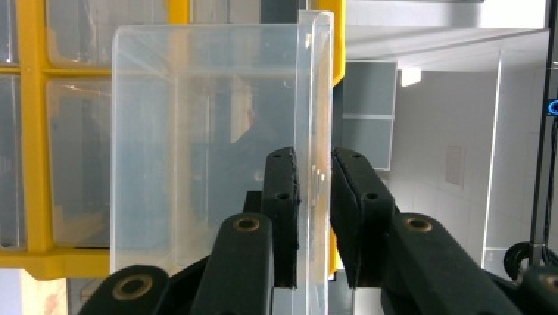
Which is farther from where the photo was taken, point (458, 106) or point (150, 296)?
point (458, 106)

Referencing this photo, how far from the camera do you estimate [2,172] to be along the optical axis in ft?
0.68

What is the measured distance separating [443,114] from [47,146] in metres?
2.56

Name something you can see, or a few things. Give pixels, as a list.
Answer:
- clear drawer [203,142]

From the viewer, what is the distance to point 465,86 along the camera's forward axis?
2.14 metres

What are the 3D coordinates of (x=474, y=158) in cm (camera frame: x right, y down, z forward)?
(132.0, 0.5, 211.5)

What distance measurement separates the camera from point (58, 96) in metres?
0.21

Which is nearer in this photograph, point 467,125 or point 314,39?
point 314,39

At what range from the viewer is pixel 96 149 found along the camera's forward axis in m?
0.22

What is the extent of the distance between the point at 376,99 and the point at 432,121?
648 millimetres

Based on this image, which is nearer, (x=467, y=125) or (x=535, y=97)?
(x=535, y=97)

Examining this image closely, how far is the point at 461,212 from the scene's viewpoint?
7.397ft

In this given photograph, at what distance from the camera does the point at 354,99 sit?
2115 mm

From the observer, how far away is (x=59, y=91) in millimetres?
213

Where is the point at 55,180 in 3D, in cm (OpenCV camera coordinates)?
(-15.0, 1.5, 21.7)

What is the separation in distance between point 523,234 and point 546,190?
25.09 inches

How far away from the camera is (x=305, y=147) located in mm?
86

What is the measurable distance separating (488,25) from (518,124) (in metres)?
0.76
